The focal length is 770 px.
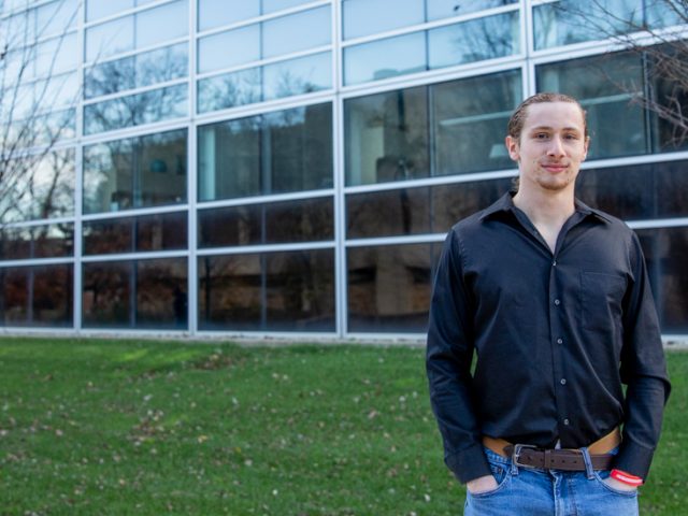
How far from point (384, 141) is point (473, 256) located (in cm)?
1426

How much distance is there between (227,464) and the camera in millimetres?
7094

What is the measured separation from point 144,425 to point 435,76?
9731mm

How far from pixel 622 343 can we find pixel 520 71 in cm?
1319

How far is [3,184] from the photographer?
26.3 ft

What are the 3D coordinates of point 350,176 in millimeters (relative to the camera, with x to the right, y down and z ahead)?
(151, -1748, 16578)

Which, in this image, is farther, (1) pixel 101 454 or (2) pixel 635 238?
(1) pixel 101 454

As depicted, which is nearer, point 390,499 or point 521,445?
point 521,445

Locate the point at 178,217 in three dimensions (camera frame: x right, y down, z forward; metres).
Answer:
(-4.04, -0.99, 18.86)

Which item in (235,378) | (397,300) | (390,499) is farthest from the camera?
(397,300)

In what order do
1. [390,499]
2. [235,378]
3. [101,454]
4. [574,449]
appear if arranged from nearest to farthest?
[574,449] < [390,499] < [101,454] < [235,378]

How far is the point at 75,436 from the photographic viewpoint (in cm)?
823

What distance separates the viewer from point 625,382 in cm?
243

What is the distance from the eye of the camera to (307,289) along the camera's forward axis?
17047 millimetres

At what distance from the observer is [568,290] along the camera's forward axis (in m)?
2.26

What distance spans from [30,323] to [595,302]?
851 inches

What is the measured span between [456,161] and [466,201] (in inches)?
33.2

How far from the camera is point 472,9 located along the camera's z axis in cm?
1504

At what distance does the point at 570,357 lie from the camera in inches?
88.3

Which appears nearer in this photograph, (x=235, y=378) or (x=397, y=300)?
(x=235, y=378)

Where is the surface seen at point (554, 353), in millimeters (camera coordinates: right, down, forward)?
(612, 277, 2240)

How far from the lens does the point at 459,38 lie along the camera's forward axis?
15.4 m

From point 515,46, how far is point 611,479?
44.9 ft
